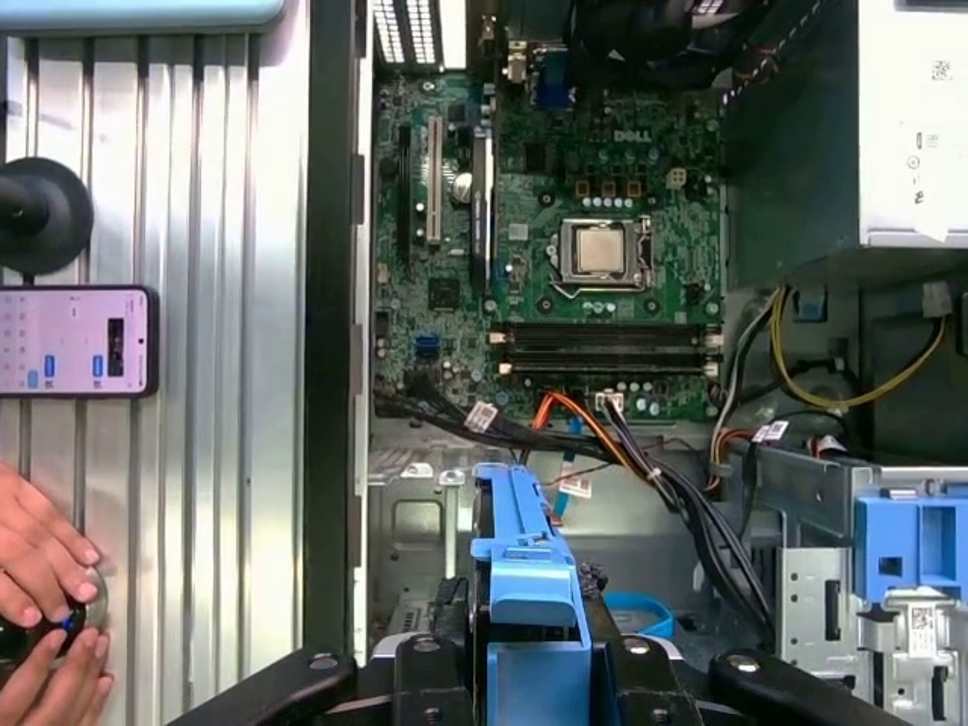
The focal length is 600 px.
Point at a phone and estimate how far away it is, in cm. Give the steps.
Position in the image: (76, 341)
Endpoints: (79, 286), (79, 397)
Span in the image = 397 - 286 = 111 px
Real span ≈ 7.8 cm
Distance = focal length * real span / span in the image = 600 * 7.8 / 111 = 42.2 cm
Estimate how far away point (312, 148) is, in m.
0.26
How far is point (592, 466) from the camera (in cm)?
38.0
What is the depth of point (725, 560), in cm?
32.5
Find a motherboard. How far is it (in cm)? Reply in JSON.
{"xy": [546, 248], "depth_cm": 41.6}
